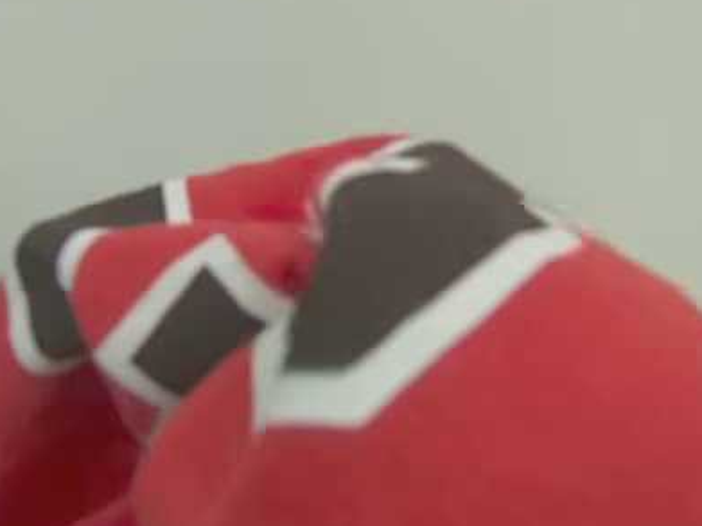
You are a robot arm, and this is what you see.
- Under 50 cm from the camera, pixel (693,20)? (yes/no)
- no
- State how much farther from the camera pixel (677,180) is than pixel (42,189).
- around 18.4 cm
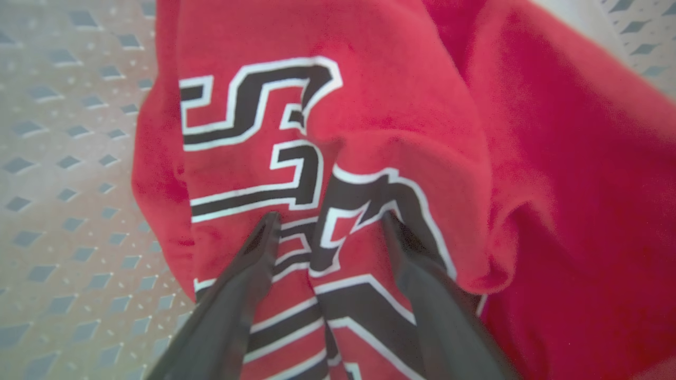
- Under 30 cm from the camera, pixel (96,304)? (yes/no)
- yes
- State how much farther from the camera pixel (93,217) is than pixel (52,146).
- around 3.3 cm
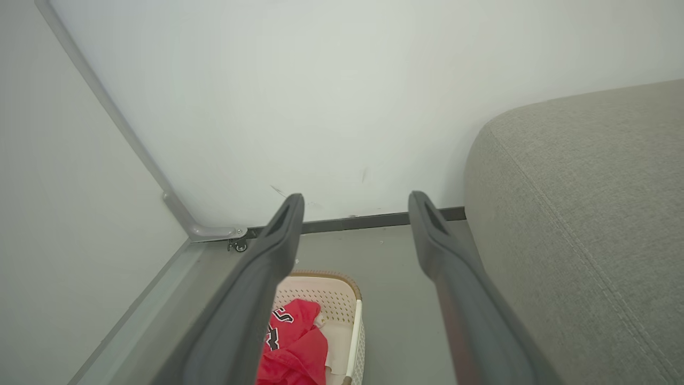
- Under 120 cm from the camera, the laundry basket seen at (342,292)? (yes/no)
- yes
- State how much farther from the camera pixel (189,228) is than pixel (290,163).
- around 13.4 cm
